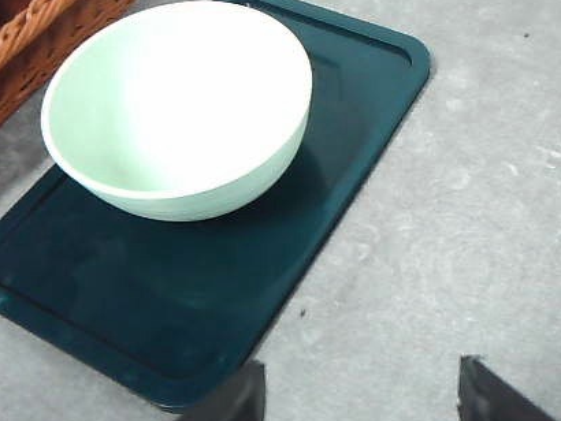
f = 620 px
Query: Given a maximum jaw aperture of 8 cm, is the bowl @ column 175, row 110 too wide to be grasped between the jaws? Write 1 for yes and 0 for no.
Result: 1
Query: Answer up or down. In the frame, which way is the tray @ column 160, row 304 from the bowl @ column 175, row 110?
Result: down
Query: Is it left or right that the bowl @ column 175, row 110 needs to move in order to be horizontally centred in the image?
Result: right
